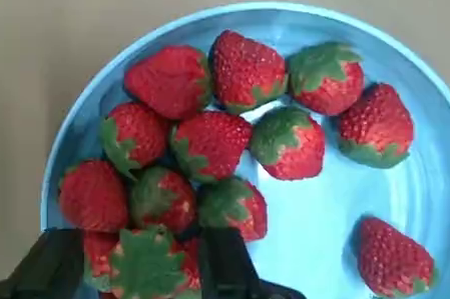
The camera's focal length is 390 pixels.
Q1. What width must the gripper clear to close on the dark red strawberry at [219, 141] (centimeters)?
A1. 3.2 centimeters

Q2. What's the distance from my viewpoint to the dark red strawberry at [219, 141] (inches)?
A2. 6.5 inches

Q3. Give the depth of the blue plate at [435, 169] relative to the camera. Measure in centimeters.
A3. 17.7 centimeters

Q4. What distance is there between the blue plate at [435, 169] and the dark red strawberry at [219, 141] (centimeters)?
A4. 10.3 centimeters

